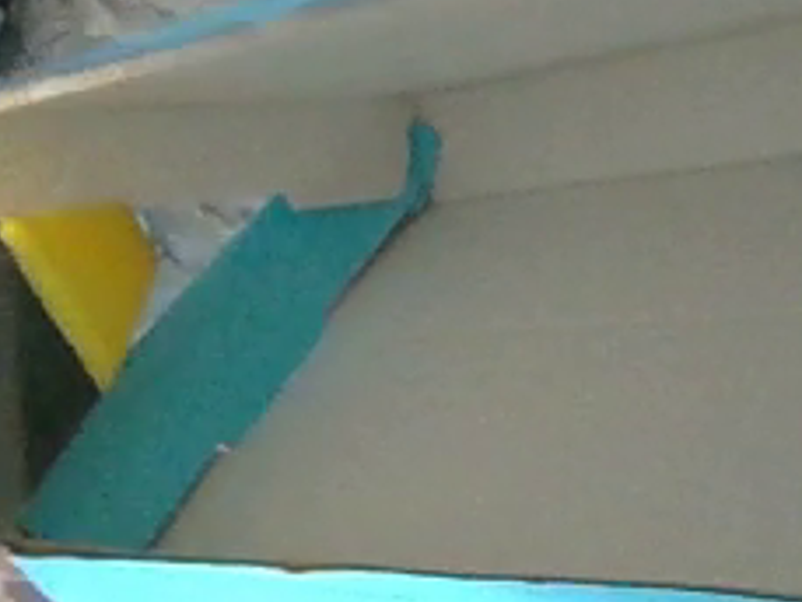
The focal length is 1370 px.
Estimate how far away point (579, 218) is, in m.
0.265
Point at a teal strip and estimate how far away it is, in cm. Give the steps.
Position in the image: (197, 383)
Edge pixels: (188, 296), (286, 380)
Size in the image = sqrt((286 - 188)^2 + (380 - 296)^2) = 129 px
Actual size ≈ 2.4 cm
Depth = focal length * actual size / size in the image = 1370 * 2.4 / 129 = 25.5 cm
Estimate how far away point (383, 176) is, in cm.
29.5
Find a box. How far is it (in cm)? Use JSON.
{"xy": [775, 281], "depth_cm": 21.6}
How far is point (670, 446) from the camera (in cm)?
19.4
